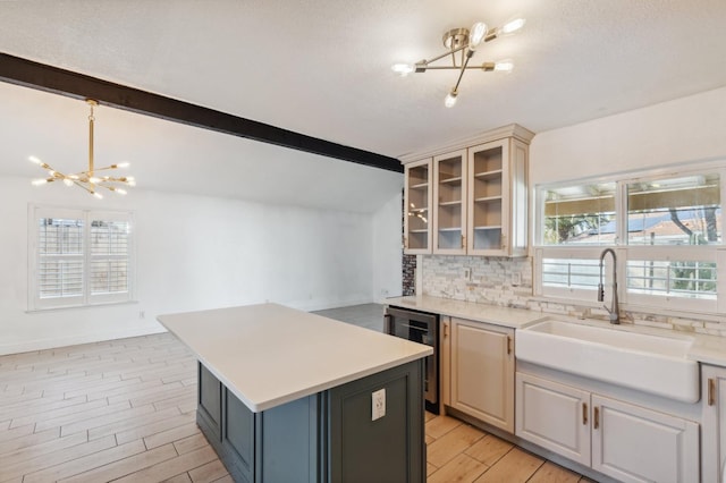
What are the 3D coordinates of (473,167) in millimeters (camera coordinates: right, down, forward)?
(972, -653, 3045)

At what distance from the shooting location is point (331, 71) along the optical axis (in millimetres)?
2002

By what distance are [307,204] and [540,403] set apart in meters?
6.15

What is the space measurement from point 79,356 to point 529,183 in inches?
227

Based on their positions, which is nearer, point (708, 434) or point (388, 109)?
point (708, 434)

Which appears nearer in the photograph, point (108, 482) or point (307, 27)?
point (307, 27)

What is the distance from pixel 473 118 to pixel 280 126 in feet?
5.17

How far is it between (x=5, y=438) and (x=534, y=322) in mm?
4041

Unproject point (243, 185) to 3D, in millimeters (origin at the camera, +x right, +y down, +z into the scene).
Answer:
(-2153, -1010, 6234)

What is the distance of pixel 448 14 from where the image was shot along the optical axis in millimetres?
1479

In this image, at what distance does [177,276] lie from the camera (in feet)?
19.8

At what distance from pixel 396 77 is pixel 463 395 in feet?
7.73

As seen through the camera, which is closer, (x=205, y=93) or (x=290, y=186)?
(x=205, y=93)

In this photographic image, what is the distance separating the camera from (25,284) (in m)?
4.79

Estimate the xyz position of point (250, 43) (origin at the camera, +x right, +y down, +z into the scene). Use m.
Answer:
(-0.56, -0.99, 1.73)

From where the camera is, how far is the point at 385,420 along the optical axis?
1610 millimetres

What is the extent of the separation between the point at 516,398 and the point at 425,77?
2.20 m

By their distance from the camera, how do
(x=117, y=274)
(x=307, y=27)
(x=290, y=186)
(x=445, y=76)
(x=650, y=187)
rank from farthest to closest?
(x=290, y=186), (x=117, y=274), (x=650, y=187), (x=445, y=76), (x=307, y=27)

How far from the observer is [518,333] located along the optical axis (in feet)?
7.73

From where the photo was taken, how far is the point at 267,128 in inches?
140

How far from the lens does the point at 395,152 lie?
3.62 m

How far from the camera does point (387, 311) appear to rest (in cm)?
325

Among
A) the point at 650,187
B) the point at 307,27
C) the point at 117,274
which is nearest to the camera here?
the point at 307,27
